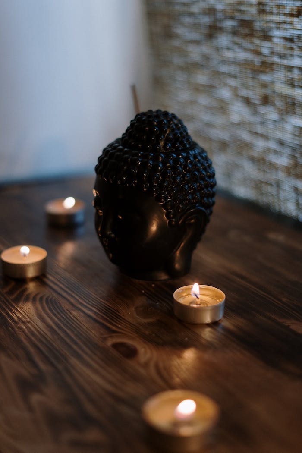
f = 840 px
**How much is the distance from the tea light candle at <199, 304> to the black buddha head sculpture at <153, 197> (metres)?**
Around 0.092 metres

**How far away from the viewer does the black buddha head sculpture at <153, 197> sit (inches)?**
Around 26.0 inches

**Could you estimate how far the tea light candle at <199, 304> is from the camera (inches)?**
Around 25.2 inches

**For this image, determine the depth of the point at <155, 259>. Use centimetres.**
Around 68.2 centimetres

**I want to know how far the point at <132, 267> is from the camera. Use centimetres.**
Around 69.3 centimetres

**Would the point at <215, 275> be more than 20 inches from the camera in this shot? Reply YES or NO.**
YES

